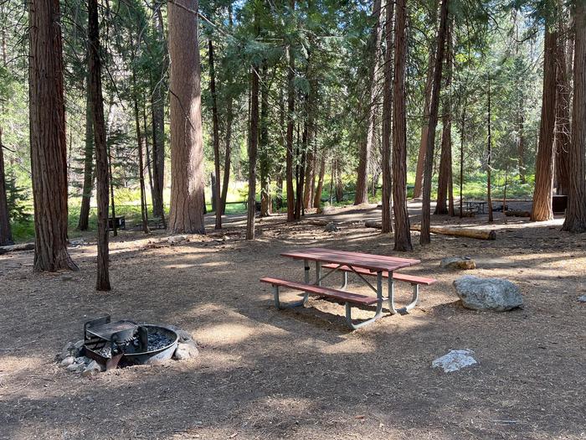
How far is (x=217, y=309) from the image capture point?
20.1 ft

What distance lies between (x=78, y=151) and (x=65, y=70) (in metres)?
12.7

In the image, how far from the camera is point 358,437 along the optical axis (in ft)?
9.89

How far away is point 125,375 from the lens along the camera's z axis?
157 inches

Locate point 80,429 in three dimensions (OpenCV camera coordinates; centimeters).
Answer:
(-148, 146, 310)

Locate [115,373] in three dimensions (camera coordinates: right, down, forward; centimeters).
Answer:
(-161, 139, 401)

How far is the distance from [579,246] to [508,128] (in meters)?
20.2

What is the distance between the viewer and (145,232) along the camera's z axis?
1705 cm

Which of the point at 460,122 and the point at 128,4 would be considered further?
the point at 460,122

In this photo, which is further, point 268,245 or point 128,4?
point 268,245

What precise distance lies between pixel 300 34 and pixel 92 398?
31.4 feet

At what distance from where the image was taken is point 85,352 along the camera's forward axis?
169 inches

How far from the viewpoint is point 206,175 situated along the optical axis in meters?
47.8

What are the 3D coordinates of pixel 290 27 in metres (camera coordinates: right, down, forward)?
(-0.05, -4.64, 10.66)

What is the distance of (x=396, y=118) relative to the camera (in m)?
9.73

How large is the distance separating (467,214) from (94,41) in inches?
558

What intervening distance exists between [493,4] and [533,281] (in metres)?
9.91

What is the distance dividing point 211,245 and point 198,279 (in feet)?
11.0

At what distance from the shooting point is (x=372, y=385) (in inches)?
152

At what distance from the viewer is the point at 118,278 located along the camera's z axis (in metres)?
7.72

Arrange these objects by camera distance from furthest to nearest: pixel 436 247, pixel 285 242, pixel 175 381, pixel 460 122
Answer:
pixel 460 122 → pixel 285 242 → pixel 436 247 → pixel 175 381

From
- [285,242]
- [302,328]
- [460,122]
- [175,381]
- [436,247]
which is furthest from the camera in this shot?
[460,122]
